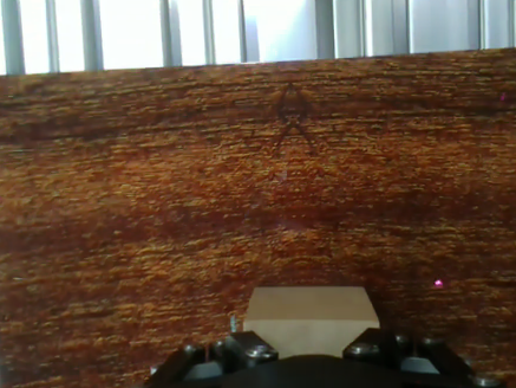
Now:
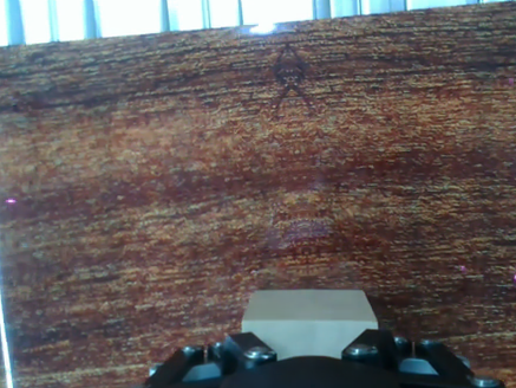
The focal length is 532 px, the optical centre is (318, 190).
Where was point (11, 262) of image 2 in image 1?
[3, 295]
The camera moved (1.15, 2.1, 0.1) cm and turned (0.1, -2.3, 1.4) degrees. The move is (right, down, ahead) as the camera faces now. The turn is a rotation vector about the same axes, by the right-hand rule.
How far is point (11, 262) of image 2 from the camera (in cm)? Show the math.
Same point in image 1: (3, 295)
Lens distortion: small
Without the rotation = (3, 295) rotated by (-0.1, 2.3, -1.4) degrees = (34, 301)
Parallax in y = 301 − 262 = 39 px
Pixels from centre = 301 − 190 = 111 px
Depth = (focal length × move down − pixels from centre × move ahead) ÷ parallax = (532 × 2.1 − 111 × 0.1) ÷ 39 = (1117.2 − 11.1) ÷ 39 = 1106.1 ÷ 39 = 28.4 cm
